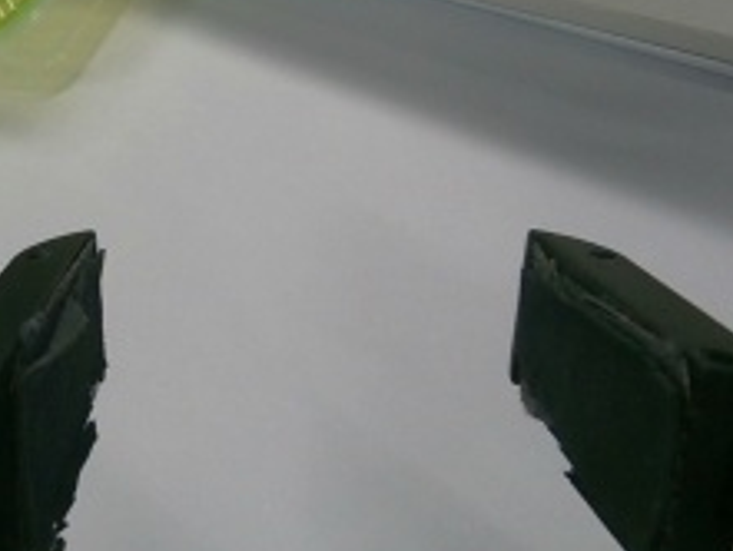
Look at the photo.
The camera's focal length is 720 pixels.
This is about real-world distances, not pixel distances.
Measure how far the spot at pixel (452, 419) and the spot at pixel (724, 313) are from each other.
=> 7.0 centimeters
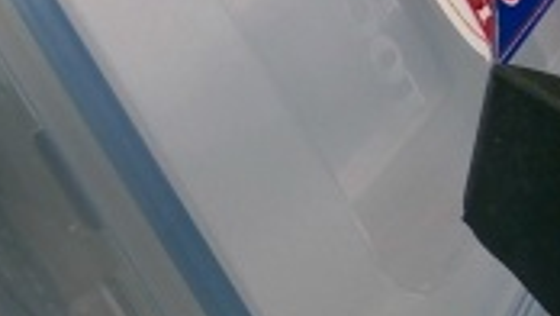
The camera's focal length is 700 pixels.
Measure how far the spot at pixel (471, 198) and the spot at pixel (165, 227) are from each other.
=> 4.7 centimeters
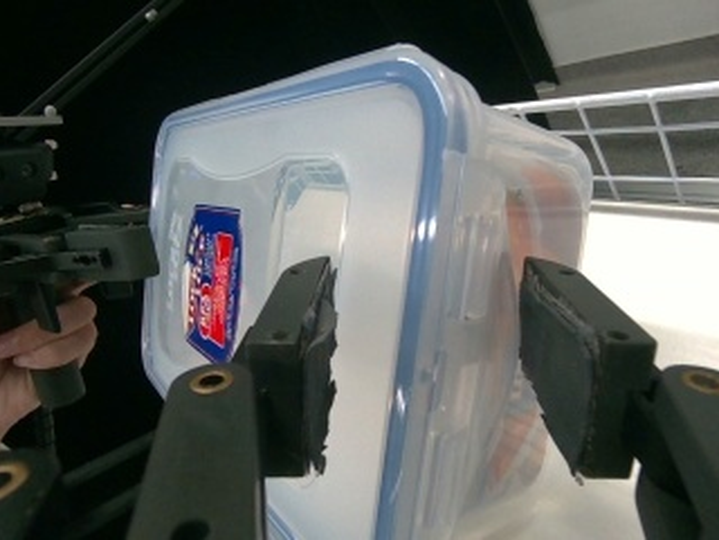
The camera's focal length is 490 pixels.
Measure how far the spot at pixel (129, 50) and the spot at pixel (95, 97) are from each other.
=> 11.7 centimeters
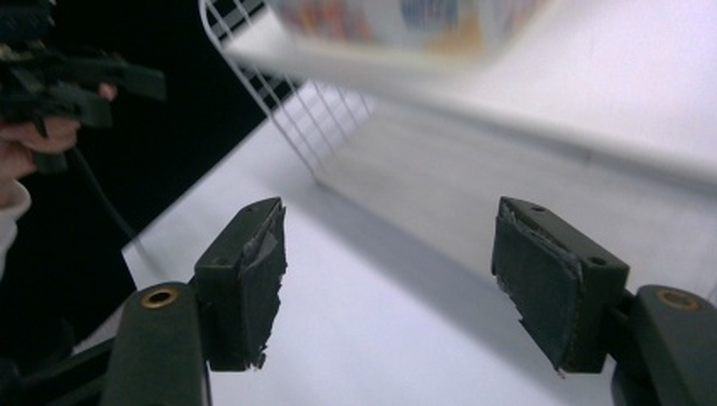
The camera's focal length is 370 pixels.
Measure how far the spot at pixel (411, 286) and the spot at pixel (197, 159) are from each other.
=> 103.2 centimeters
